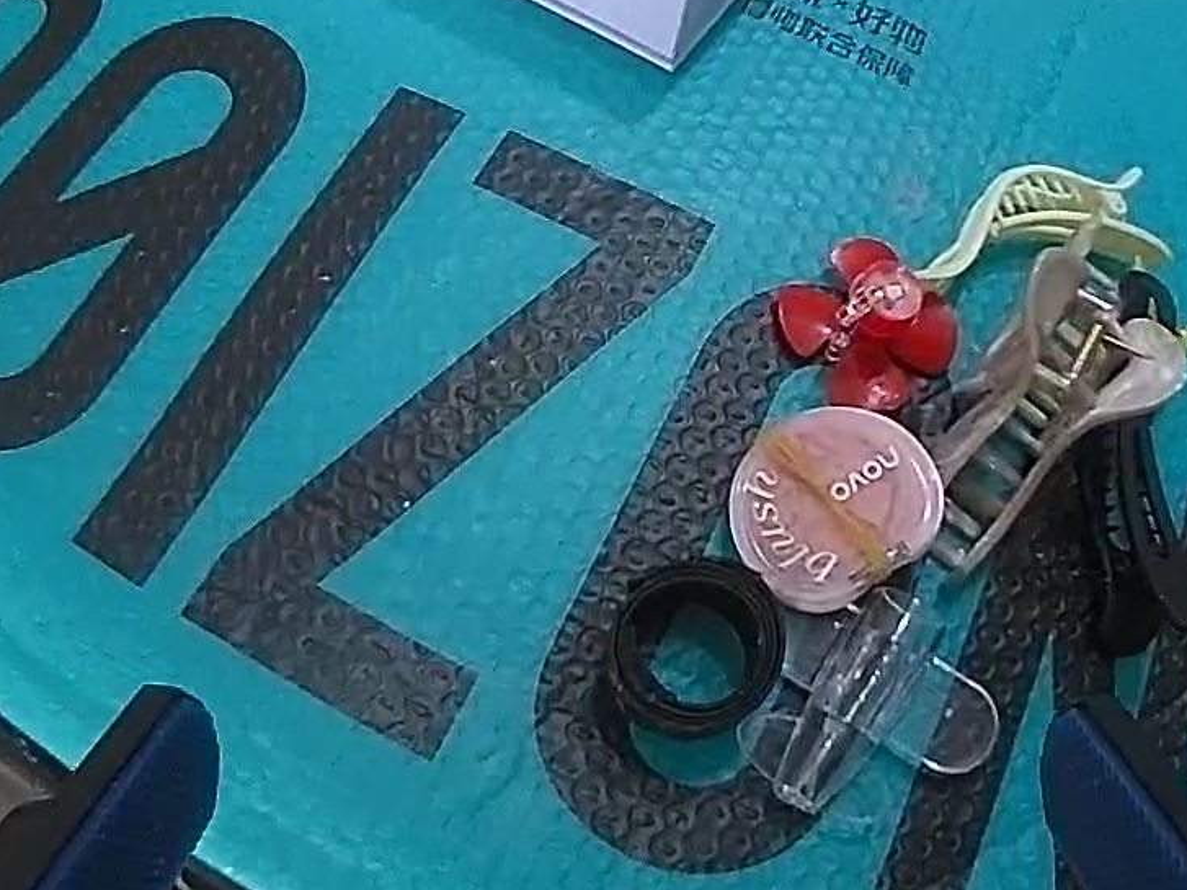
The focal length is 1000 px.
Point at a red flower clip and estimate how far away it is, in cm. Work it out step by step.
Pixel: (872, 335)
Opposite edges: (823, 362), (921, 285)
Size in pixels = sqrt((921 - 823)^2 + (362 - 285)^2) = 125 px
Actual size: about 3.5 cm
Distance = focal length * actual size / size in pixels = 1000 * 3.5 / 125 = 28.0 cm
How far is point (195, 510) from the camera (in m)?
0.245
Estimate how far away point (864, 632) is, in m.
0.240
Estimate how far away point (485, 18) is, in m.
0.319
